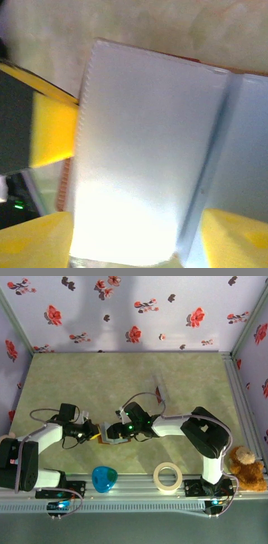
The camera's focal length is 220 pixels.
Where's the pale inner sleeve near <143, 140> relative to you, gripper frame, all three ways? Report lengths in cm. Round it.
0 to the right, 3 up, 2 forward
